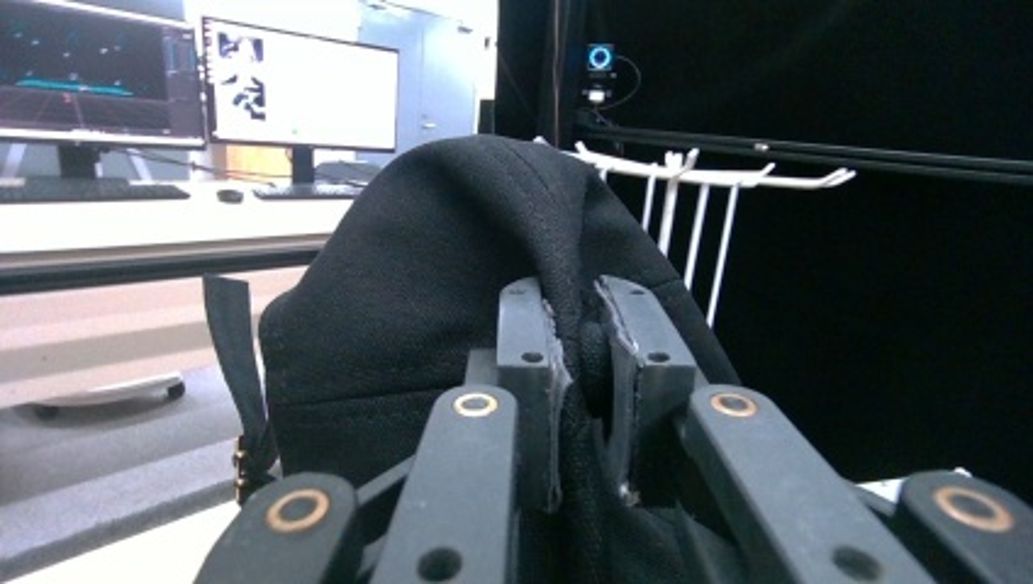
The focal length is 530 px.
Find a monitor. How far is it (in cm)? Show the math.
Pixel: (298, 88)
Edge pixels: (205, 91), (395, 123)
Span in the image = √((395 − 205)² + (123 − 91)²) = 193 px
True span ≈ 58.3 cm
Depth = focal length × true span / span in the image = 530 × 58.3 / 193 = 160.1 cm
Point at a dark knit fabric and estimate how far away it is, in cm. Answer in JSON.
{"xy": [388, 327], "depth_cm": 14.1}
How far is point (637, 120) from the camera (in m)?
1.450
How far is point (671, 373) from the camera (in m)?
0.082
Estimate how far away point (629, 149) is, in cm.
146.8
